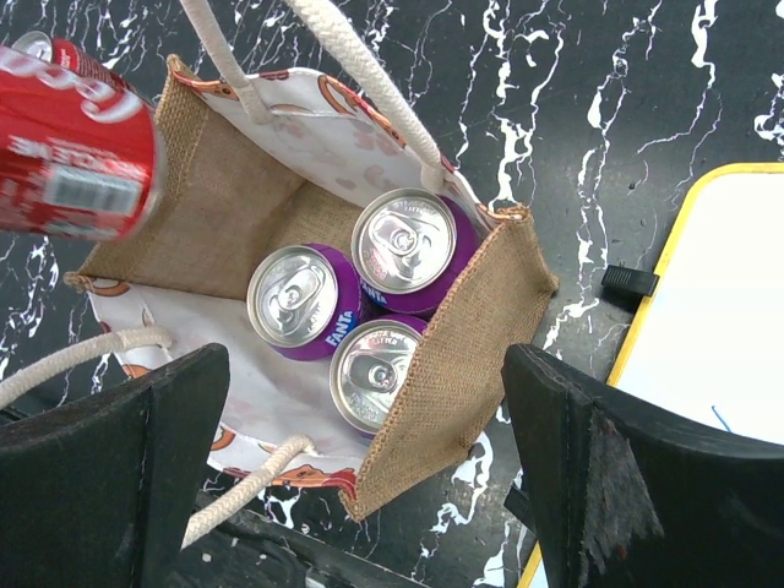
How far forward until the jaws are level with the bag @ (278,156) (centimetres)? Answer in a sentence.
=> Only counting the approach direction, the bag @ (278,156) is forward of the fingertip plane by 18.9 cm.
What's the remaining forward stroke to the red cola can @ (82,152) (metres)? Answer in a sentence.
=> Looking down the gripper's axis, the fingertips are behind the red cola can @ (82,152) by 0.074 m.
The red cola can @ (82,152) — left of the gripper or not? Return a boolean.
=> True
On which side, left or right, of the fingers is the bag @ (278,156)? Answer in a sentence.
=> The lateral correction needed for the bag @ (278,156) is to the left.
